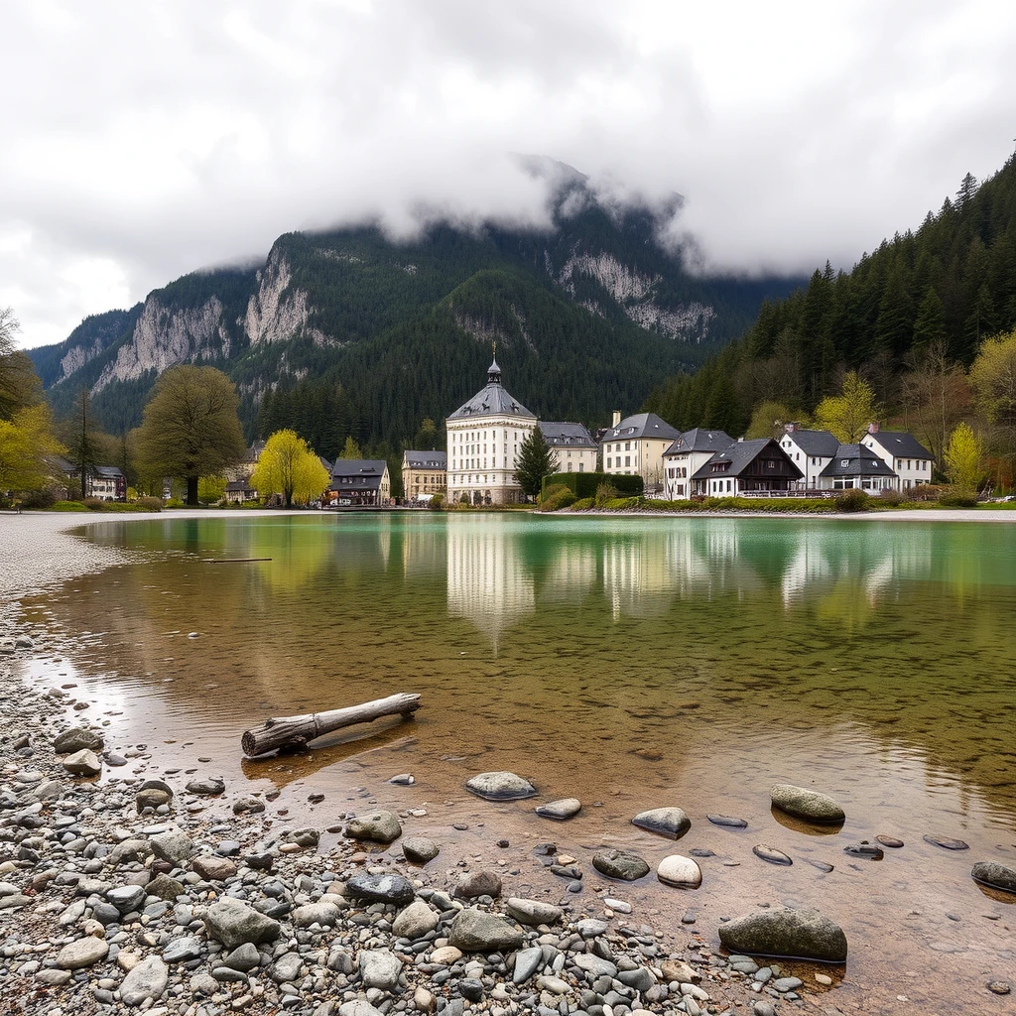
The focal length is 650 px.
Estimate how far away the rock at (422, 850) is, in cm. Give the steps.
Edge pixels: (402, 850), (439, 850)
Physical span ≈ 24.0 cm
Span in the image = 439 − 402 = 37 px
Distance = focal length × physical span / span in the image = 650 × 24.0 / 37 = 421.6 cm
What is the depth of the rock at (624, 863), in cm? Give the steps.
Edge pixels: (592, 859), (650, 870)
Physical span ≈ 37.8 cm
Span in the image = √((650 − 592)² + (870 − 859)²) = 59 px
Distance = focal length × physical span / span in the image = 650 × 37.8 / 59 = 416.4 cm
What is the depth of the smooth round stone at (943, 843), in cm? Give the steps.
Edge pixels: (922, 838), (969, 847)
Physical span ≈ 32.8 cm
Span in the image = √((969 − 922)² + (847 − 838)²) = 48 px
Distance = focal length × physical span / span in the image = 650 × 32.8 / 48 = 444.2 cm
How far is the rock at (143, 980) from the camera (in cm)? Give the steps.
Edge pixels: (159, 956), (125, 1003)
Physical span ≈ 26.9 cm
Span in the image = √((159 − 125)² + (1003 − 956)²) = 58 px
Distance = focal length × physical span / span in the image = 650 × 26.9 / 58 = 301.5 cm
